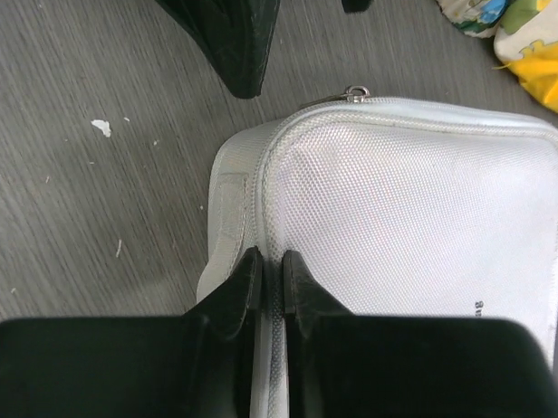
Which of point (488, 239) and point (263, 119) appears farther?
point (263, 119)

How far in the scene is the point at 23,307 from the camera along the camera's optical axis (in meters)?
0.175

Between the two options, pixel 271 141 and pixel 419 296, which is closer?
pixel 271 141

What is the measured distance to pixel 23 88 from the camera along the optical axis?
0.167 meters

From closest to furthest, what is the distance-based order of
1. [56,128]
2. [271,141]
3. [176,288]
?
[271,141]
[56,128]
[176,288]

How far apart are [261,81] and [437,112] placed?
8.4 cm

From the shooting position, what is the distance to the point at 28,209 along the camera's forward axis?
17.2 centimetres

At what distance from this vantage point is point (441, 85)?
292 millimetres

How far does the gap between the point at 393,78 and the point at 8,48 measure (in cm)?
23.7

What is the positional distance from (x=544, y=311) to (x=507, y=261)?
0.062m

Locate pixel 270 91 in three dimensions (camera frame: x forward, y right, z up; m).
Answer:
(0.225, -0.005, 0.074)

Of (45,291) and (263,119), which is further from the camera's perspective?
(263,119)

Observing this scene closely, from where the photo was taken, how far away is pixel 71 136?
0.178 m

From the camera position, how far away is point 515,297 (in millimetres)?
214

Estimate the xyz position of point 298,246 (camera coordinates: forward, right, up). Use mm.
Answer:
(144, 8, -15)

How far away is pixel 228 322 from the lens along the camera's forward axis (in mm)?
74

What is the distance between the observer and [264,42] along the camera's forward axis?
0.379 feet

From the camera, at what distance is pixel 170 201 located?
20.3 cm

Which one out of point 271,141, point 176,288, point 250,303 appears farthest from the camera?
point 176,288

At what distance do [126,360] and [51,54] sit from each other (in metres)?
0.191

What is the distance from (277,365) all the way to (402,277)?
0.073m

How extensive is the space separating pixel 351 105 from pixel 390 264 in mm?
75

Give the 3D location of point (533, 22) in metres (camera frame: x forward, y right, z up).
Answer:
(0.266, 0.190, 0.140)
